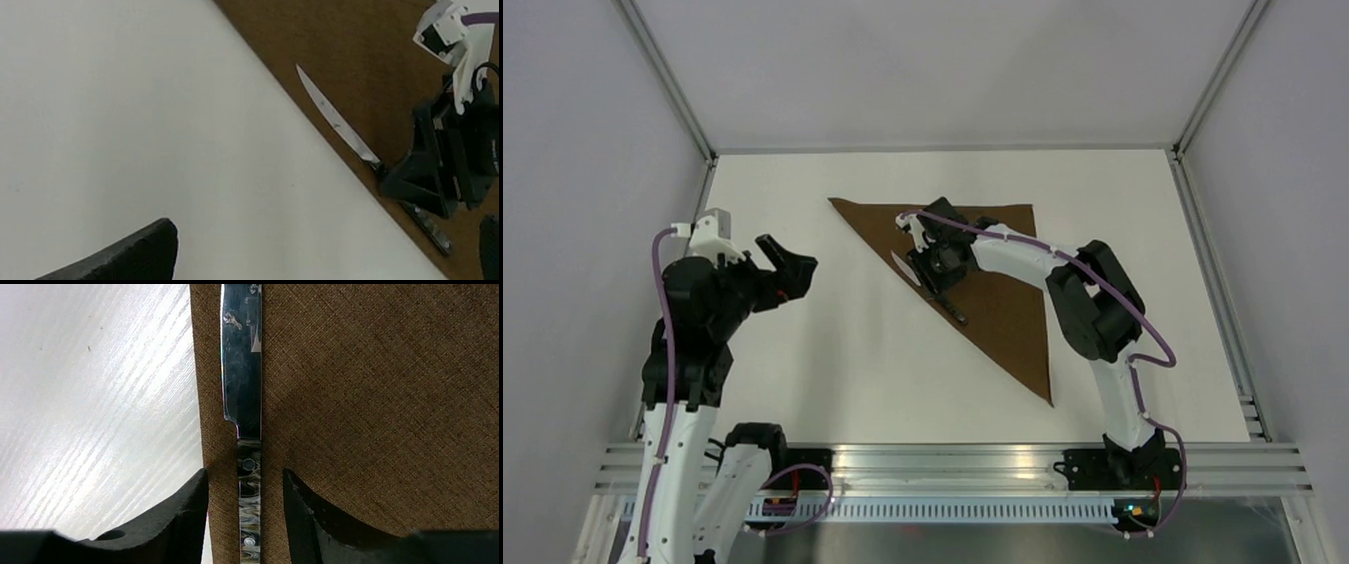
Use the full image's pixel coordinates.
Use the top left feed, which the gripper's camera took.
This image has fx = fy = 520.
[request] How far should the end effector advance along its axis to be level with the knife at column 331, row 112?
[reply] 10.1 in
